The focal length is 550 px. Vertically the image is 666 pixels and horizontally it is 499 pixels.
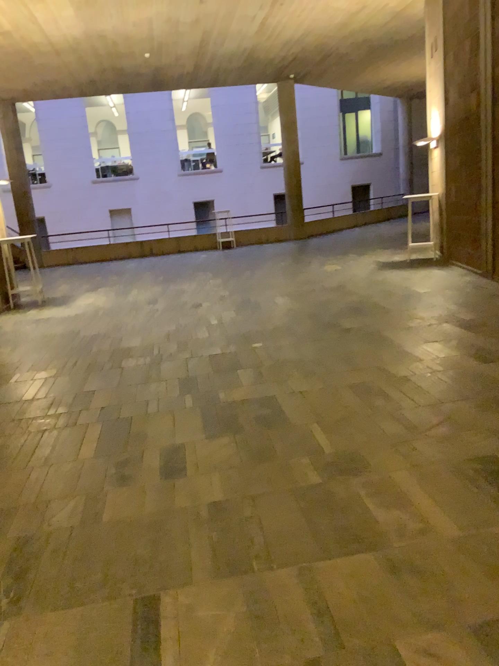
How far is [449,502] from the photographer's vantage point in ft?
8.38

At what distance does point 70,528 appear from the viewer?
8.72 ft

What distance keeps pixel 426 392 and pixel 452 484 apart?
1.23 m

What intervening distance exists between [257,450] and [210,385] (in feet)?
4.18

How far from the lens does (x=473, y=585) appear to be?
2.03 metres

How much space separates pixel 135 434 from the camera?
3.69 meters

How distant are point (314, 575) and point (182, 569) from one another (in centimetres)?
54

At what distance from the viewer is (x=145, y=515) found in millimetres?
2705

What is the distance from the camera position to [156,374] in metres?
4.90

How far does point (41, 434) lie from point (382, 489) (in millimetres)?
2378

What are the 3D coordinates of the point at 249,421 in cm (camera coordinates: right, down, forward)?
(1, 64, 373)

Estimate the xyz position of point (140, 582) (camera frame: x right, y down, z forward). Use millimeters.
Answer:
(-432, 1028, 2215)

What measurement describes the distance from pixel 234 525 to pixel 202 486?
427 millimetres

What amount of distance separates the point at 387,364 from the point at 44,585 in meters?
3.07

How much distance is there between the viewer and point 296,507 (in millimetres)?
2648

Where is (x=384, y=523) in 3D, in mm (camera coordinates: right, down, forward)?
(603, 872, 2447)

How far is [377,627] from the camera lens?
1880 millimetres

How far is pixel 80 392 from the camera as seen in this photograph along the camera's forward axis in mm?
4633
